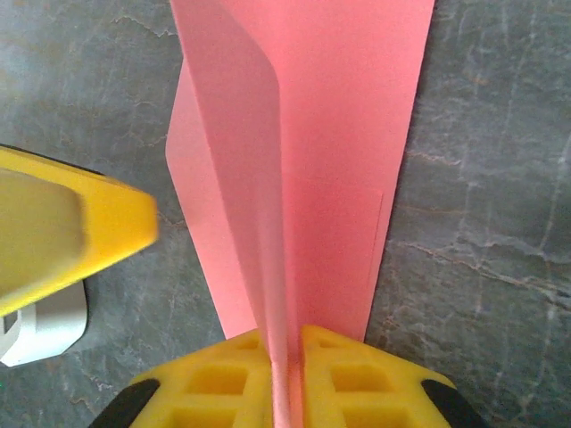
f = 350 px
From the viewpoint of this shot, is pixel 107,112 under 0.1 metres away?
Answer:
no
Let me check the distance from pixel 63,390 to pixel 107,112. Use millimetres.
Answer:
About 153 millimetres, straight-line.
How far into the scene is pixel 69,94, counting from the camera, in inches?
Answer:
Approximately 8.7 inches.
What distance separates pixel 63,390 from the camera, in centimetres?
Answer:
I'd estimate 19.0 centimetres.
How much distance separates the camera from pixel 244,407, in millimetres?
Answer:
Approximately 56 millimetres.
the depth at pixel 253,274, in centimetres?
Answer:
About 10.6 centimetres.
